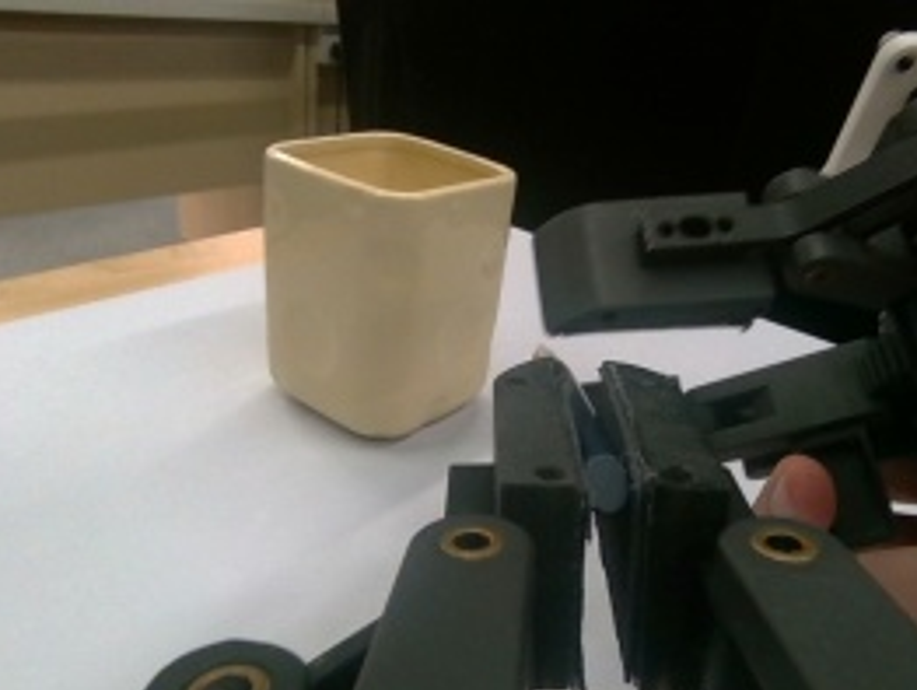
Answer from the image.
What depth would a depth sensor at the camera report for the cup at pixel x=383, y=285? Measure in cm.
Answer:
28.9
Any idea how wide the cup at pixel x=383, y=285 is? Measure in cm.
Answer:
9.7
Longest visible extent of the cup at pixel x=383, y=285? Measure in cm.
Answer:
14.1
